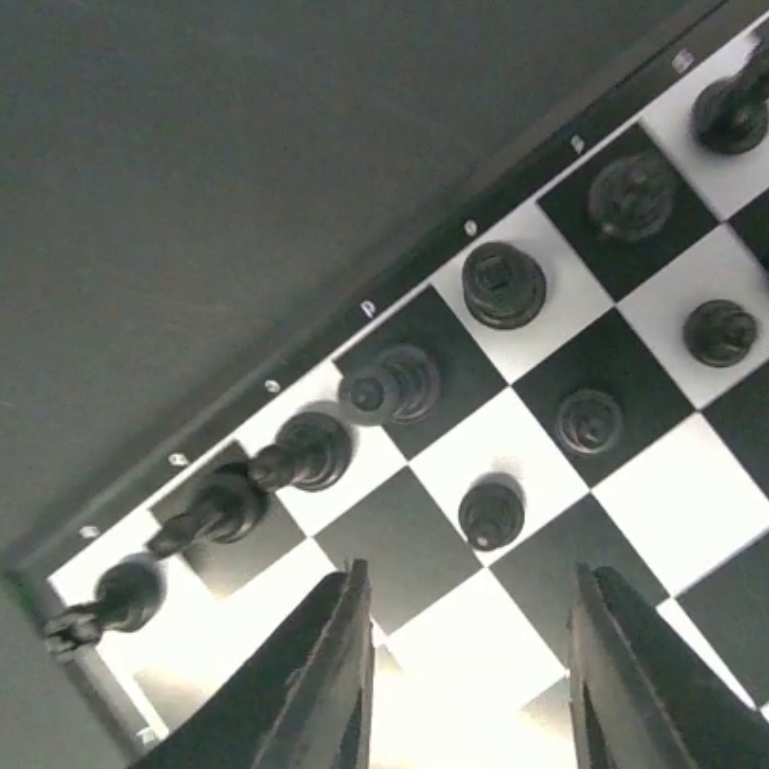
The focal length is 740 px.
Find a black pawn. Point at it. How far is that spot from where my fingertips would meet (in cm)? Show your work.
Where the fingertips would meet: at (470, 608), depth ≈ 9.6 cm
Black pawn: at (493, 508), depth ≈ 17.4 cm
Ahead = object depth - fingertip depth = 17.4 - 9.6 = 7.8 cm
Right of the fingertips ≈ 0.8 cm
Down from the fingertips ≈ 0.4 cm
Distance = √(ahead² + right² + down²) = √(7.8² + 0.8² + 0.4²) = 7.9 cm
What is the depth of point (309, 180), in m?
0.201
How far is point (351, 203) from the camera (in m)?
0.200
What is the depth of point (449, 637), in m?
0.181
